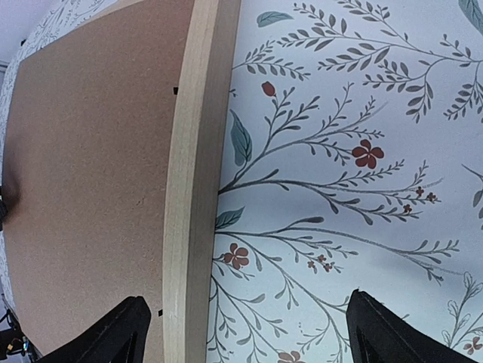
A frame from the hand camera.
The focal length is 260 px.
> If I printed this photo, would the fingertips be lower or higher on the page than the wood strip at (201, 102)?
lower
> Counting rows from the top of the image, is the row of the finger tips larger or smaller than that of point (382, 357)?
smaller
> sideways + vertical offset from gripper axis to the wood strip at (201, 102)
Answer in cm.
left: 2, up: 7
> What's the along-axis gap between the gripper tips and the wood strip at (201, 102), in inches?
3
